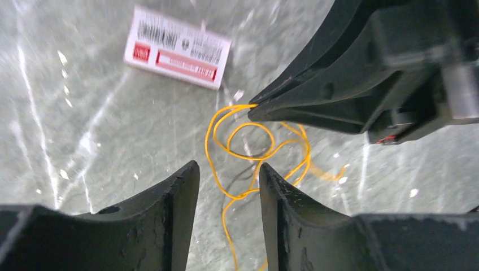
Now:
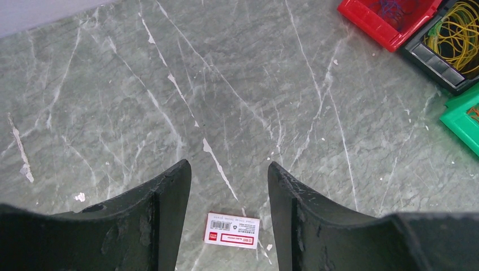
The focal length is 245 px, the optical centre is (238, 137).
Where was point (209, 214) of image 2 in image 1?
[138, 10]
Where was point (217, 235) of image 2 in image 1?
[149, 53]
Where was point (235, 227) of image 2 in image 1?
[185, 44]
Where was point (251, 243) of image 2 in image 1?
[211, 79]
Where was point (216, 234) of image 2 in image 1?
[147, 50]
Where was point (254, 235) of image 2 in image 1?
[218, 66]
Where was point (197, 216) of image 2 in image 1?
[115, 17]
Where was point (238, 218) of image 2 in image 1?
[192, 29]
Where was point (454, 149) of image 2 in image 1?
out of view
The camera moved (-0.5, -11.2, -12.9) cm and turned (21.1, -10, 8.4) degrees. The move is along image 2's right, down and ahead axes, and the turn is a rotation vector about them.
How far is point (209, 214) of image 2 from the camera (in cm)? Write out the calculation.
Same point in image 1: (138, 10)
Lens distortion: small
With the camera's turn undone = (138, 10) rotated by (-21.1, 10, -8.4) degrees = (184, 124)
Disparity in y = 124 - 214 = -90 px
Pixels from centre = 124 - 137 = -13 px
Depth = (focal length * move down - pixels from centre * move ahead) / disparity = (245 * (-11.2) - (-13) * (-12.9)) / (-90) = (-2744 - 167.7) / (-90) = -2911.7 / (-90) = 32.4 cm
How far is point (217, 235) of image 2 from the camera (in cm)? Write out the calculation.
Same point in image 1: (149, 53)
Lens distortion: small
With the camera's turn undone = (149, 53) rotated by (-21.1, 10, -8.4) degrees = (194, 157)
Disparity in y = 157 - 235 = -78 px
Pixels from centre = 157 - 137 = 20 px
Depth = (focal length * move down - pixels from centre * move ahead) / disparity = (245 * (-11.2) - 20 * (-12.9)) / (-78) = (-2744 - (-258)) / (-78) = -2486 / (-78) = 31.9 cm
